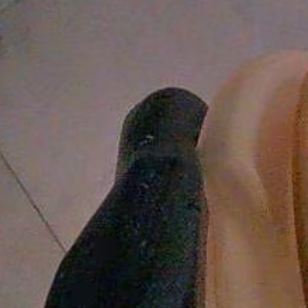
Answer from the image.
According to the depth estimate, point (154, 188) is 0.068 metres from the camera.
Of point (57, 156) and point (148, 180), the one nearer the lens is point (148, 180).
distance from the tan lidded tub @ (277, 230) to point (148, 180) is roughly 0.018 metres
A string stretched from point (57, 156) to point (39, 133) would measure 0.036 metres.
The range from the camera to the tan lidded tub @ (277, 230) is 0.072 metres.
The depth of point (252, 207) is 0.074 metres.
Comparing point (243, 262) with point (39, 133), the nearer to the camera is point (243, 262).
